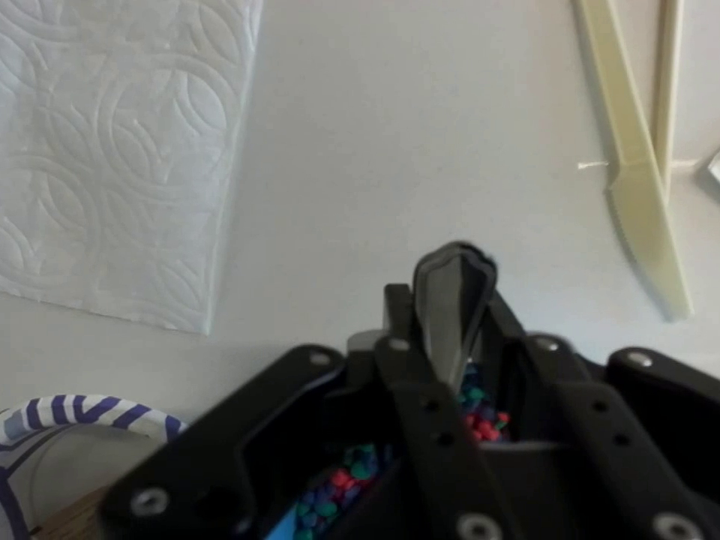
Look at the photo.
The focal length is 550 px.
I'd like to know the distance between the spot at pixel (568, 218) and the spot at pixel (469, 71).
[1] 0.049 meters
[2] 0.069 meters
[2]
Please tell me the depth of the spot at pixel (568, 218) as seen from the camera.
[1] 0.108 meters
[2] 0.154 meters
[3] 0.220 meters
[3]
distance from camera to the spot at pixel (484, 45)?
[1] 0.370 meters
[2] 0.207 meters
[2]
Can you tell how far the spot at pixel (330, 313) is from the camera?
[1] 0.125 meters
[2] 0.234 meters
[2]
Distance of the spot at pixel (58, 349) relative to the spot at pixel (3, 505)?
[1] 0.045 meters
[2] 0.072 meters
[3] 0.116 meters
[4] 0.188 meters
[2]
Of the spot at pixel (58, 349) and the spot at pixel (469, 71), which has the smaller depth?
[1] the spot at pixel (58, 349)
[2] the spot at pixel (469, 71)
[2]
